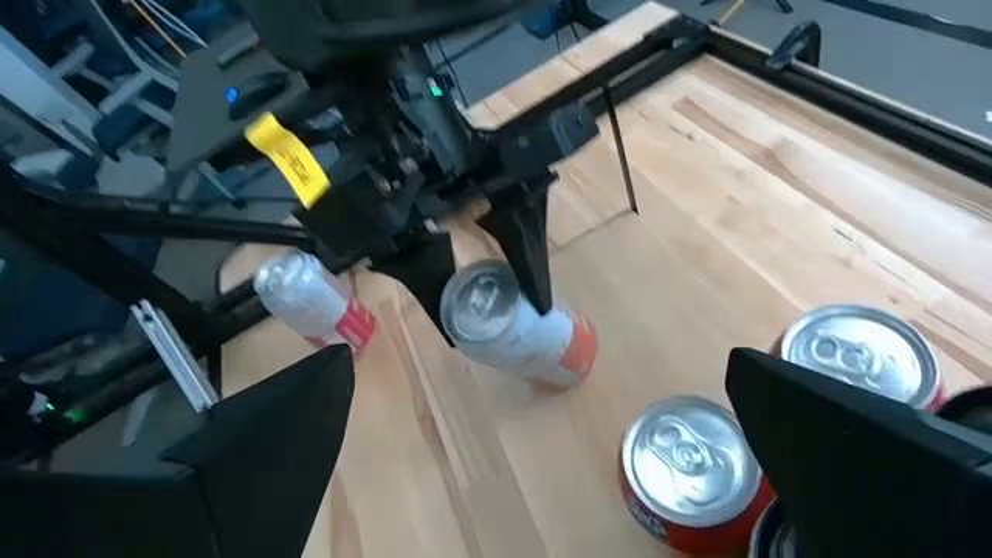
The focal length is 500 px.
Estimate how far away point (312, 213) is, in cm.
22.8
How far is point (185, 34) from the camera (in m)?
2.812
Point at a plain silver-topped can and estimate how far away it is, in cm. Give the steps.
Location: (304, 296)
Edge pixels: (269, 261), (359, 350)
Span in pixels = √((359 - 269)² + (350 - 261)²) = 127 px
Real span ≈ 12.8 cm
Distance from the camera = focal length · real span / span in pixels = 500 · 12.8 / 127 = 50.4 cm
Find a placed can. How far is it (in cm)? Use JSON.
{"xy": [535, 346], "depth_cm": 29.9}
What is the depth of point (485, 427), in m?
0.438
